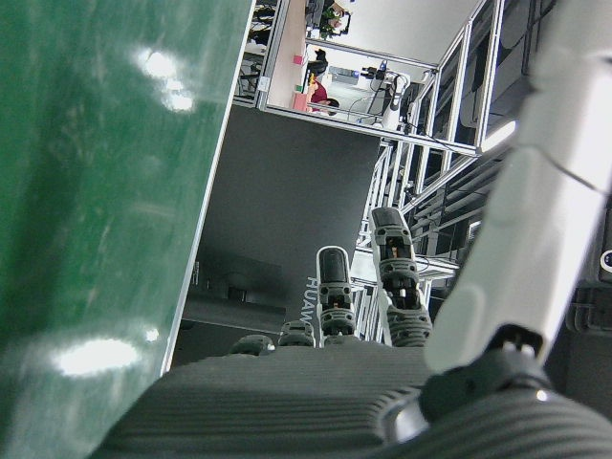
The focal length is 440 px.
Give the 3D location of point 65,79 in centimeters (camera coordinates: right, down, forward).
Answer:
(-4.9, -3.1, 9.0)

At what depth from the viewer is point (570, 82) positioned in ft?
0.240

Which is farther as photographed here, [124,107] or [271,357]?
[124,107]

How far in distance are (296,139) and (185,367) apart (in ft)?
1.709

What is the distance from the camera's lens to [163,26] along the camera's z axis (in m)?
0.135

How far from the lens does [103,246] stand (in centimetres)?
12.8

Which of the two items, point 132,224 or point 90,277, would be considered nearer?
point 90,277

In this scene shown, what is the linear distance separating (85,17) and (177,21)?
6.0 cm

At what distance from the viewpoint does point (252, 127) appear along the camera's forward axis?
1.965ft

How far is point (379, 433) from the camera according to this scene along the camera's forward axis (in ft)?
0.236

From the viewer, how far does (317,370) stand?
9.0 cm

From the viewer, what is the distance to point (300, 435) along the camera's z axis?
0.237 ft

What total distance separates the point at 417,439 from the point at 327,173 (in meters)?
0.541

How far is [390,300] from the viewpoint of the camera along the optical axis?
19.3 cm

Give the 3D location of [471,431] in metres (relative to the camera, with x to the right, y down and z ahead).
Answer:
(0.023, 0.028, 0.062)

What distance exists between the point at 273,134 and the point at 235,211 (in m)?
0.125

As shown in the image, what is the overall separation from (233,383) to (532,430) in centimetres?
5.0

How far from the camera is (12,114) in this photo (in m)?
0.076

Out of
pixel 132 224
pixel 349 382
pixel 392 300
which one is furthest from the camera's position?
pixel 392 300

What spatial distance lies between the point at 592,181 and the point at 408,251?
13.8 cm

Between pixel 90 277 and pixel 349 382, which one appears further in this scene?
pixel 90 277

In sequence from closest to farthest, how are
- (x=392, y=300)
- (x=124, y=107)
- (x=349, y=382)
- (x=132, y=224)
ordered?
1. (x=349, y=382)
2. (x=124, y=107)
3. (x=132, y=224)
4. (x=392, y=300)

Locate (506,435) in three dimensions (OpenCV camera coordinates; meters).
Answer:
(0.027, 0.028, 0.061)
